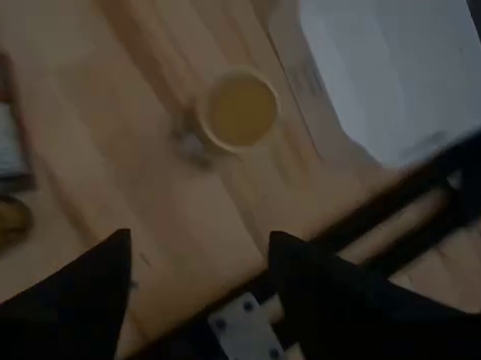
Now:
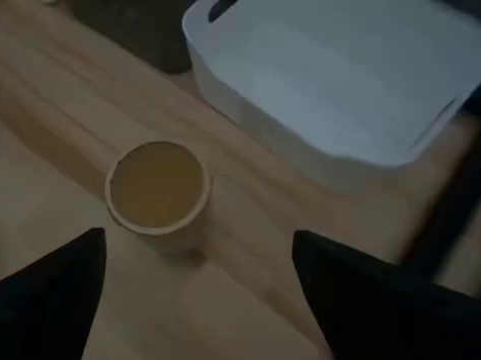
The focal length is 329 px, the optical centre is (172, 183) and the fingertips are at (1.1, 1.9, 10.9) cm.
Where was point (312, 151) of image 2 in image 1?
[338, 129]
